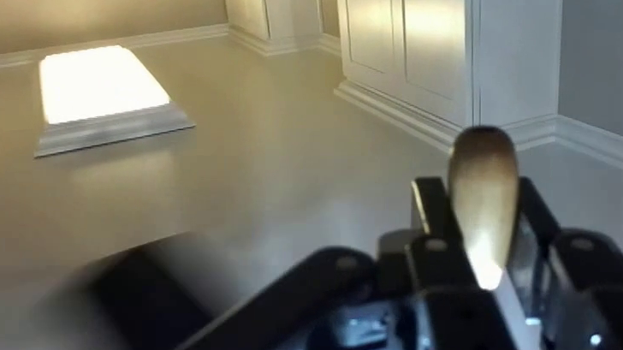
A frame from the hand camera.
* **d(the surface at (351, 8), the surface at (431, 191)):** 2.4 meters
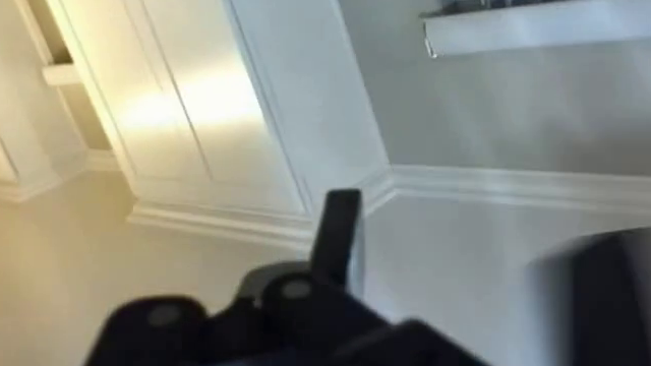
* **d(the surface at (146, 195), the surface at (149, 362)):** 2.6 meters
